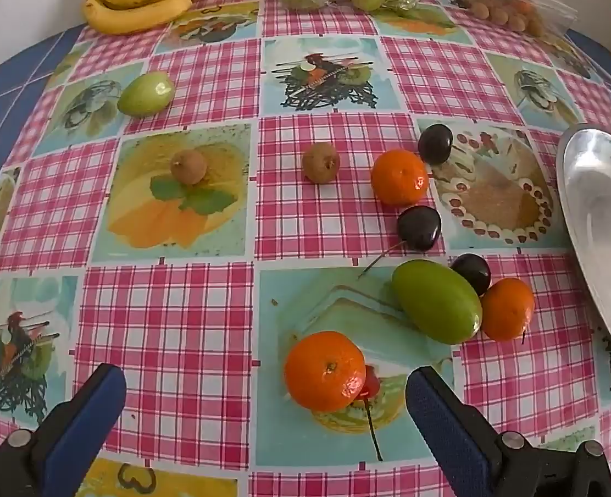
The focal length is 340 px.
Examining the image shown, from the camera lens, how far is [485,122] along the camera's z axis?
0.252 metres

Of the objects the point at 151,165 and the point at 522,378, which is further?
the point at 151,165

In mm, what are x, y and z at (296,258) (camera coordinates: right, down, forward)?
(-5, 6, 204)

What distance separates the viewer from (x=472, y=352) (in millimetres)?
178

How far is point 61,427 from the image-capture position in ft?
0.189

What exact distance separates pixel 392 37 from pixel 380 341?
306 mm

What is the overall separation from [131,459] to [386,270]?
0.631ft

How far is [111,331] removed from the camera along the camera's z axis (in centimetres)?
18.4

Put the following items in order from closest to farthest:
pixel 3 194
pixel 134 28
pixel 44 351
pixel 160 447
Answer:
pixel 160 447
pixel 44 351
pixel 3 194
pixel 134 28

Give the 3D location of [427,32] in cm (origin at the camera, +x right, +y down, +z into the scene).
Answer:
(14.5, -24.3, 30.8)

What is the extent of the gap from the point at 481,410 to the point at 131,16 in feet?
1.746

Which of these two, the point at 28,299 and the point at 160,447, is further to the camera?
the point at 28,299

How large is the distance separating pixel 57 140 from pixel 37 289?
0.163m

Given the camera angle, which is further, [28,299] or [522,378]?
[28,299]

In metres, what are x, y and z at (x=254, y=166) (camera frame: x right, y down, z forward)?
(-0.036, -0.059, 0.234)

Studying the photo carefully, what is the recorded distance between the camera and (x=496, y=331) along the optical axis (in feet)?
0.536

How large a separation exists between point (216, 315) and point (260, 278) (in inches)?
1.35

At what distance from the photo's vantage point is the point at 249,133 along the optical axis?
247 mm

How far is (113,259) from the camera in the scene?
0.205m

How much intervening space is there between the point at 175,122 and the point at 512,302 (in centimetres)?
27.9

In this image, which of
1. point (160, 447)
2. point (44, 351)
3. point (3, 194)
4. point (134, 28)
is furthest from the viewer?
point (134, 28)

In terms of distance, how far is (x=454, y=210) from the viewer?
0.714 feet

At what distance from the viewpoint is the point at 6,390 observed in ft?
0.530
